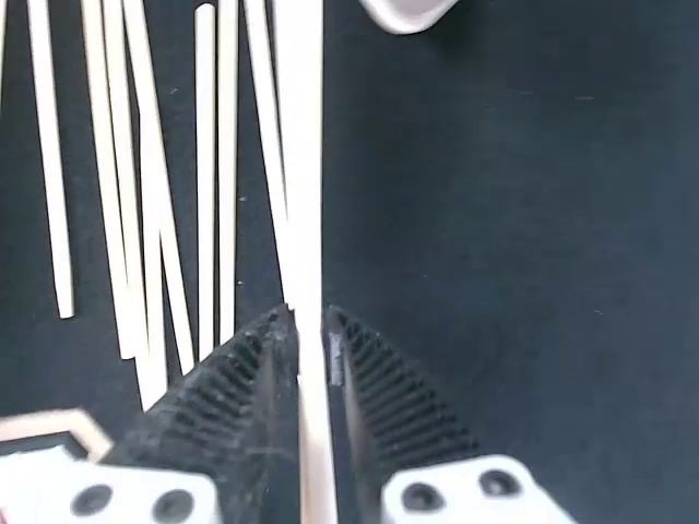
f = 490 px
depth from camera for the surface at <178, 350>
[inches]
about 8.7 inches
farther from camera: the surface at <226, 51> than the surface at <458, 496>? True or false?
true
Estimate the distance between the camera and the surface at <583, 124>. [inches]
about 10.7 inches
Of the surface at <422, 49> and the surface at <566, 292>, which is a longer way from the camera?
the surface at <566, 292>
Distance, the surface at <566, 292> to the surface at <422, 49> in inches?
about 6.0 inches
Camera distance of the surface at <336, 212> in inches?
about 9.3 inches
If I drew a straight line from the surface at <226, 51> to the surface at <458, 496>, how long would it be in inches?
about 7.8 inches
